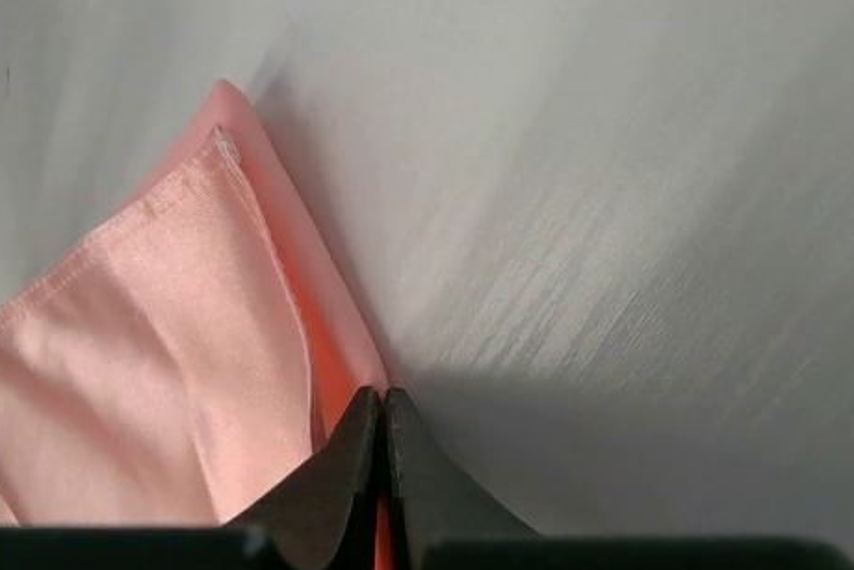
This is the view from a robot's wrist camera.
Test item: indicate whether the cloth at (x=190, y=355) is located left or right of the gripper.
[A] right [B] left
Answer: B
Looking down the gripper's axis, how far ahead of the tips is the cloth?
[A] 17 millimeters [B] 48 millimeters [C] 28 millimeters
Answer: C
